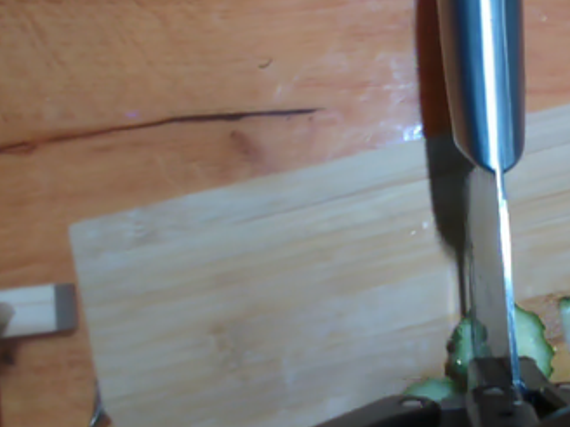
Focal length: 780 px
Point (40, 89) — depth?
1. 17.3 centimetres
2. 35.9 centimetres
2
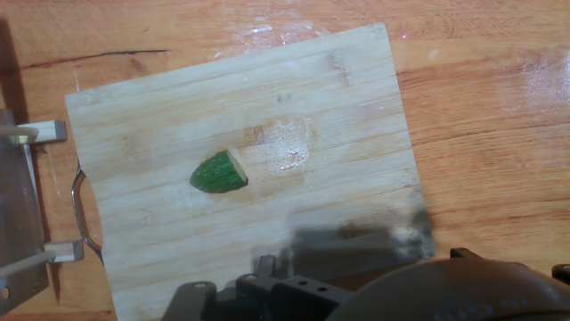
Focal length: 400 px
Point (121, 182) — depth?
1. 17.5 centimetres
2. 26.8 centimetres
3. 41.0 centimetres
3
